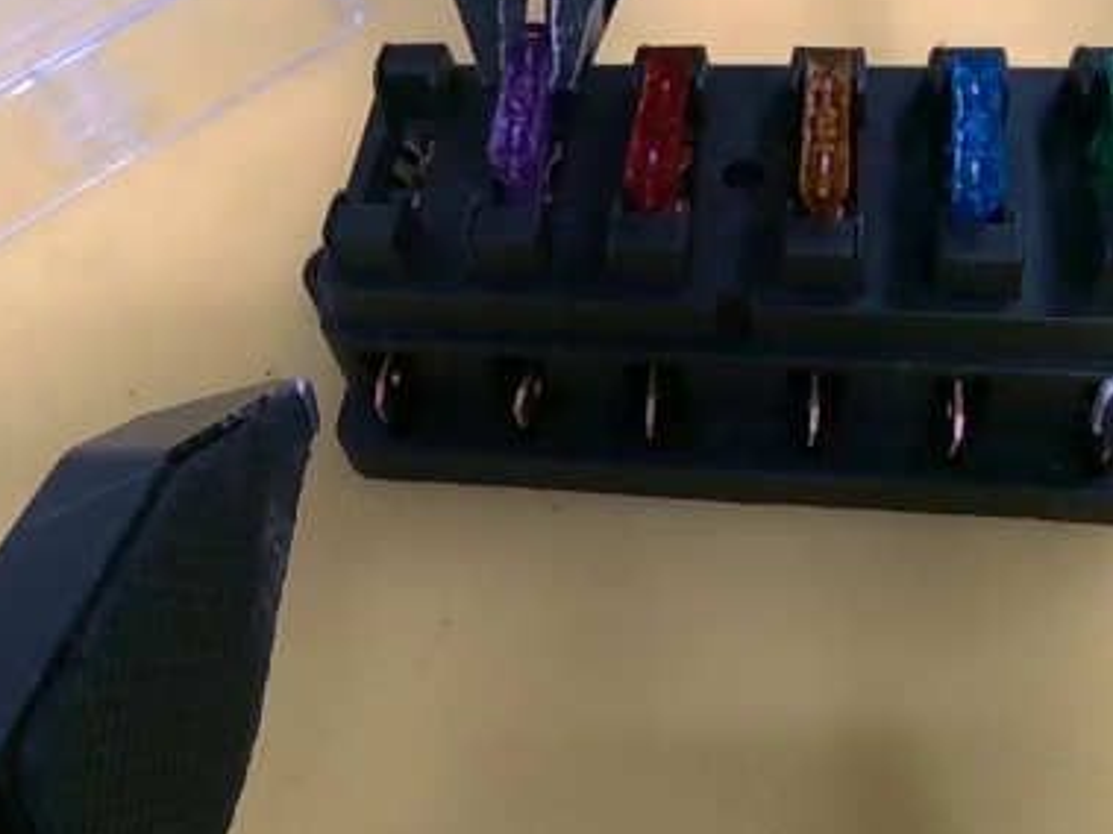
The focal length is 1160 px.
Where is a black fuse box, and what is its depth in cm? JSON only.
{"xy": [732, 345], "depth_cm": 12.6}
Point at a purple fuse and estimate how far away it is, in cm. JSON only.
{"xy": [524, 110], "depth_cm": 12.5}
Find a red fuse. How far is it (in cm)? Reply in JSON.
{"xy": [662, 124], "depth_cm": 12.7}
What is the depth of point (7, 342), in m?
0.160
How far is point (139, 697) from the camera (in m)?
0.067
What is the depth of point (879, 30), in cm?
17.9
